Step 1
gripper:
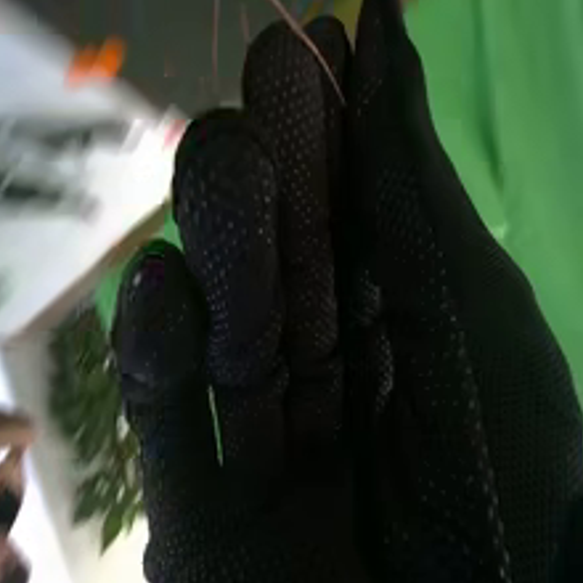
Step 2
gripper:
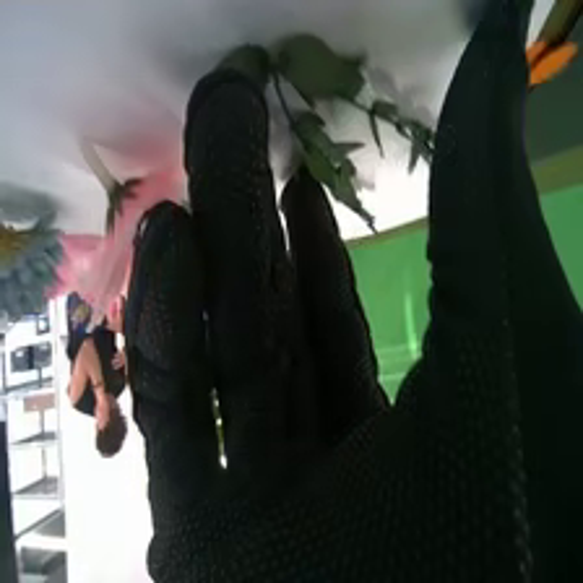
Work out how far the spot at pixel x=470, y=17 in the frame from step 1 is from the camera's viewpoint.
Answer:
Approximately 104.5 cm.
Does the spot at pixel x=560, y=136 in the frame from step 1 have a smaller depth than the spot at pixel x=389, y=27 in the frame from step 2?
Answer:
No.
